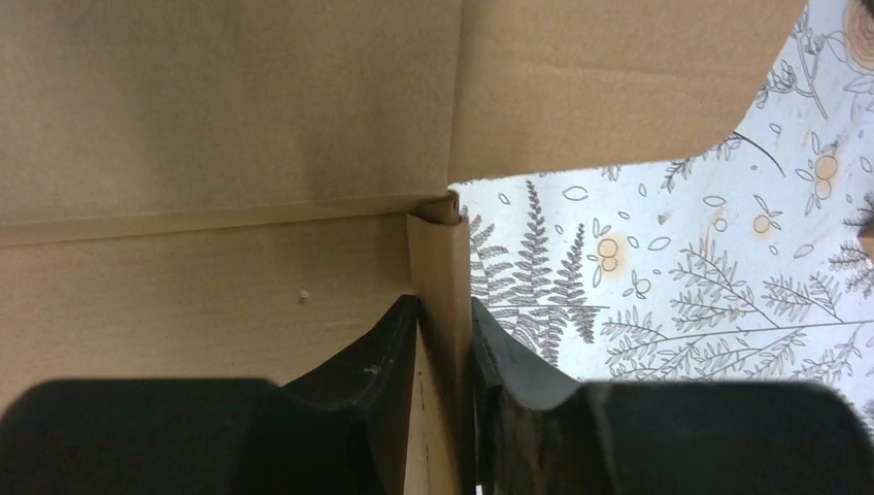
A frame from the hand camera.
side offset the plain brown corrugated-cardboard paper box at column 283, row 121	left: 0.035 metres
depth of the plain brown corrugated-cardboard paper box at column 283, row 121	0.100 metres
